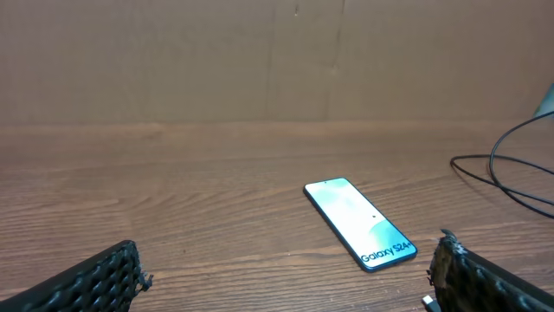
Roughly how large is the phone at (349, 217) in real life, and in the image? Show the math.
True size ≈ 15.5 cm
Edges: (314, 182), (395, 263)
Size in the image = √((395 − 314)² + (263 − 182)²) = 115 px
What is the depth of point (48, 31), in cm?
47.2
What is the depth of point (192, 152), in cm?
49.0
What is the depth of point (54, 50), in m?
0.487
